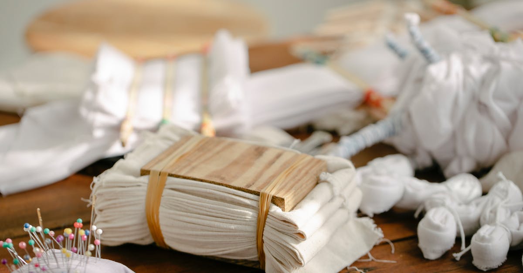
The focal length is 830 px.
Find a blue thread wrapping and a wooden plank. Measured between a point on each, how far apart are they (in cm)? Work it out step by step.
Blue thread wrapping: pixel (368, 136), depth: about 63.6 cm
Wooden plank: pixel (241, 166), depth: about 52.8 cm
Gap in the image plane: about 9.7 cm
Depth gap = 63.6 - 52.8 = 10.8 cm
Distance = sqrt(gap in the image plane^2 + depth gap^2) = sqrt(9.7^2 + 10.8^2) = 14.5 cm
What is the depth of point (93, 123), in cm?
64.1
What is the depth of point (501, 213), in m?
0.529
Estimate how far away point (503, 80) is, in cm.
58.7
